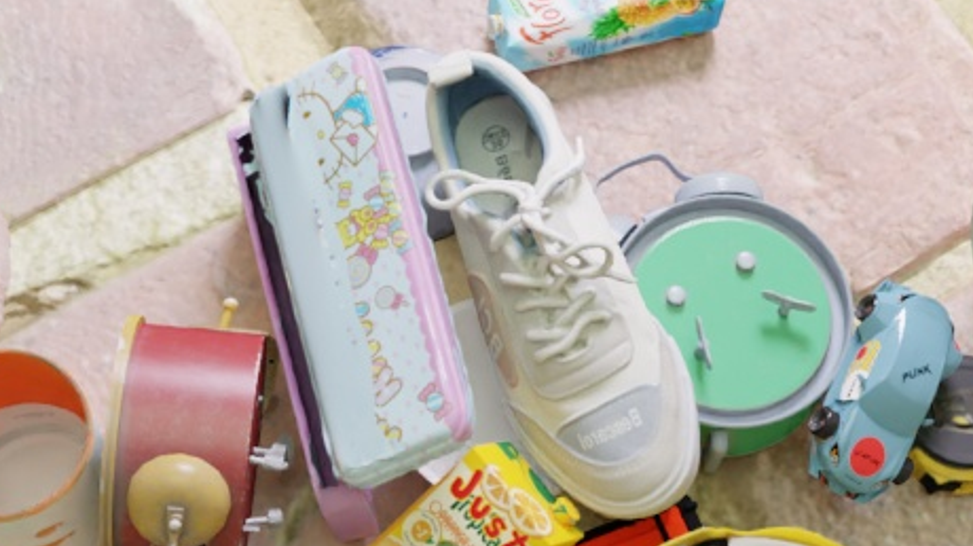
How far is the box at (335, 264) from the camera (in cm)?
92.9
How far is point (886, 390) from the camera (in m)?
0.92
